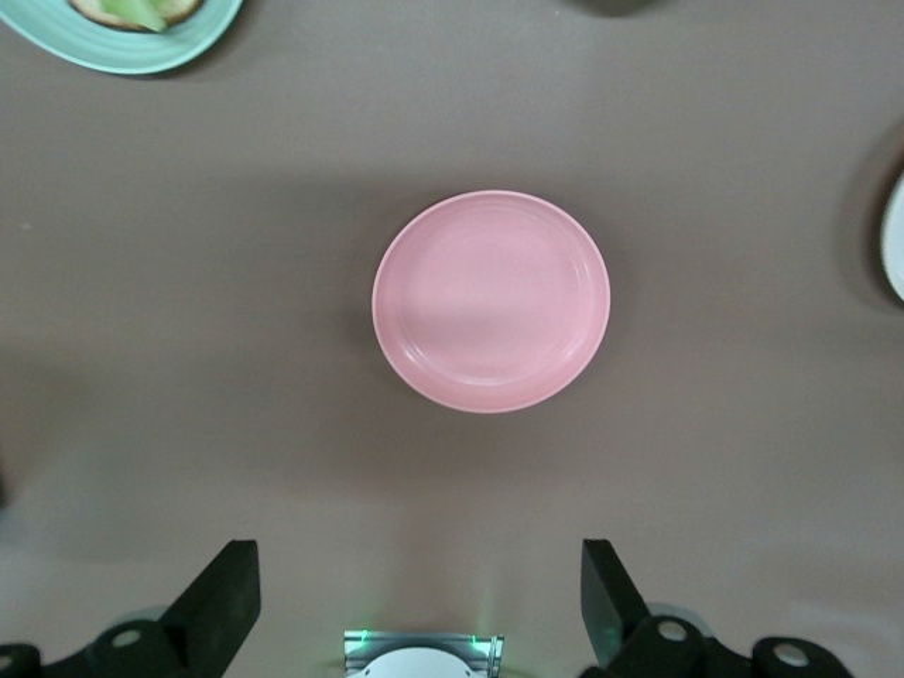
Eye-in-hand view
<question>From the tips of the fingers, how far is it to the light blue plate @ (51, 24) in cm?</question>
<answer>43.5</answer>
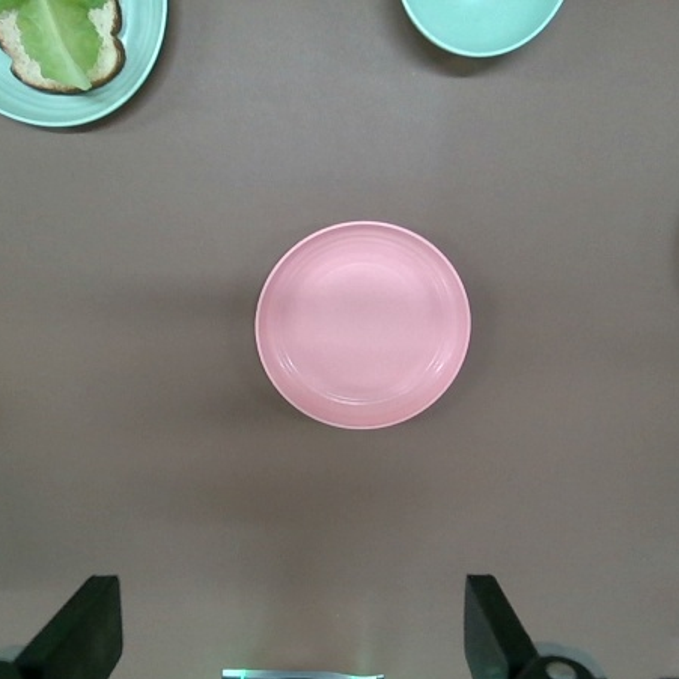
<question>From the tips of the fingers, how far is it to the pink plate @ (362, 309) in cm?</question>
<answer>40.8</answer>
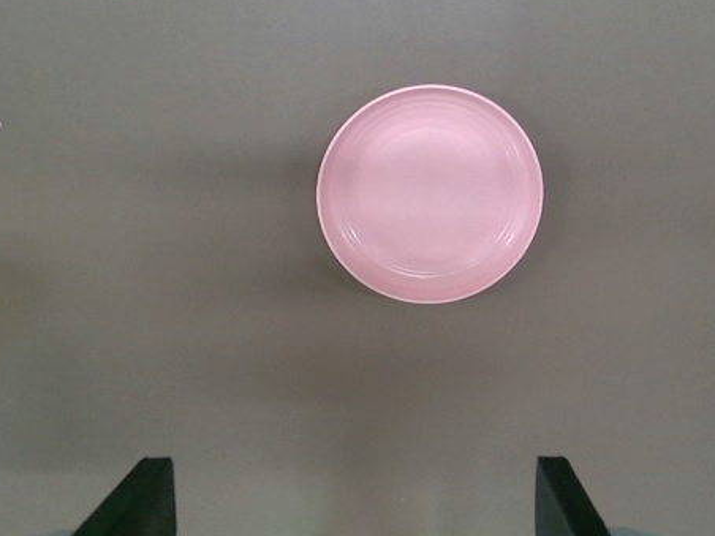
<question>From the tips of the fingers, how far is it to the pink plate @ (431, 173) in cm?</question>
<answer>40.7</answer>
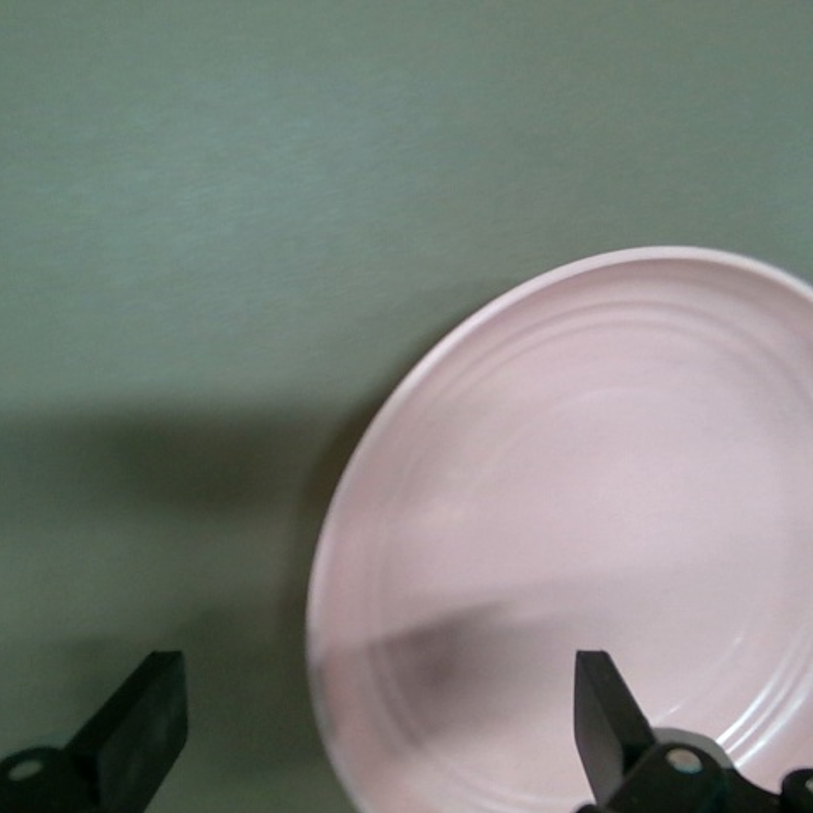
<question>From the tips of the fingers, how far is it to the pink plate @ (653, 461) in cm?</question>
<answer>10.1</answer>
